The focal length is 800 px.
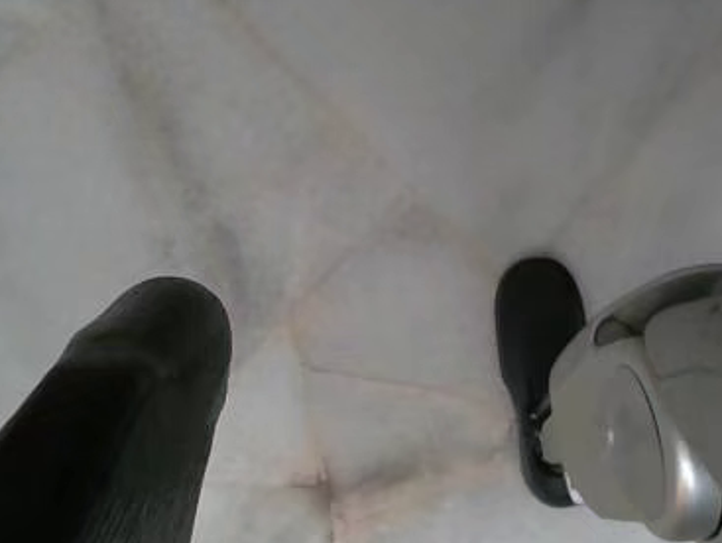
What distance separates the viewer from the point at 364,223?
0.610 m

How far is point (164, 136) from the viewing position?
2.046ft

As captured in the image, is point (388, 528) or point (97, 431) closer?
point (97, 431)

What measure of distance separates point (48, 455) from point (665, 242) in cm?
58.2

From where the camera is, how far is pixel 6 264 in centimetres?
64.7

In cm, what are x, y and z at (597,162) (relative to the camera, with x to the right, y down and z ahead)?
(17.7, -8.2, 59.0)

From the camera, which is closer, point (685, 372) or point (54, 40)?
point (685, 372)

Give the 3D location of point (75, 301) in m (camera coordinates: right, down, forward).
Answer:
(-0.220, 0.024, 0.642)

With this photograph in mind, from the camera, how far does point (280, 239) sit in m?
0.618

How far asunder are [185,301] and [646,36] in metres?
0.568

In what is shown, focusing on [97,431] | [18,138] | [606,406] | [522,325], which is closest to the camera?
[97,431]

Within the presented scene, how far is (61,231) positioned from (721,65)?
20.33 inches

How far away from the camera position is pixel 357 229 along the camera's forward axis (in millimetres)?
611

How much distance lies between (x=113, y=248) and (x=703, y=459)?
51.4 centimetres

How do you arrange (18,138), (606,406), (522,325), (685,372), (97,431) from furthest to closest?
1. (18,138)
2. (522,325)
3. (606,406)
4. (685,372)
5. (97,431)

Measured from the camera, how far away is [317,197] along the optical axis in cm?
61.3

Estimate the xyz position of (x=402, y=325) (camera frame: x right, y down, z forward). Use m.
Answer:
(0.032, 0.041, 0.611)

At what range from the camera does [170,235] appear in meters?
0.629

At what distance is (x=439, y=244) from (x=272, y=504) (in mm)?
240

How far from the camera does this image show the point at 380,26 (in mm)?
599

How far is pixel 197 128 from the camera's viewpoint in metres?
0.620

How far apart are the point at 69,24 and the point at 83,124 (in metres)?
0.076

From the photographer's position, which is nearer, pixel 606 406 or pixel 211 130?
pixel 606 406
